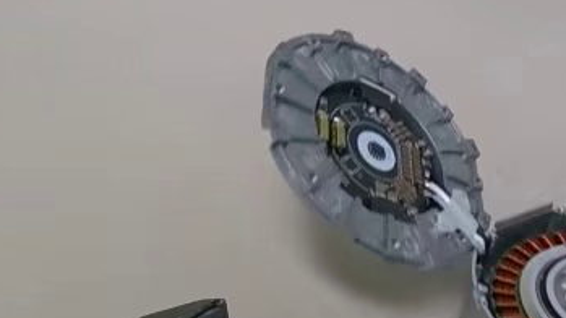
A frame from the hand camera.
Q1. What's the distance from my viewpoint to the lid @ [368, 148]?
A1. roughly 8 inches

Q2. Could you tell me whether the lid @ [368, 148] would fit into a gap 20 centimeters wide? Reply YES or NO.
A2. YES

